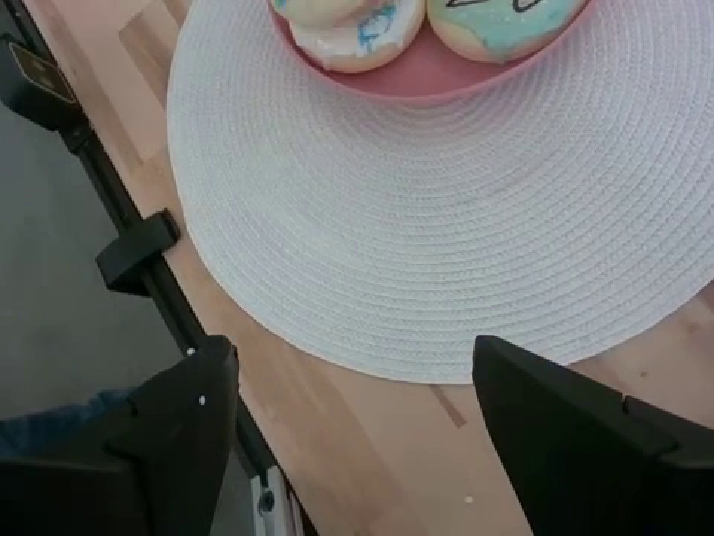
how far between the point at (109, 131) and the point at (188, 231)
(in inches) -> 4.3 in
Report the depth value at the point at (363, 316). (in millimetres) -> 283 mm
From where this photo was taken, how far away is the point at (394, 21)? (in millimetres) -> 267 mm
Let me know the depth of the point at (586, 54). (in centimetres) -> 28.0 cm
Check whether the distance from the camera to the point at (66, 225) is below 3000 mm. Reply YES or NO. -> YES
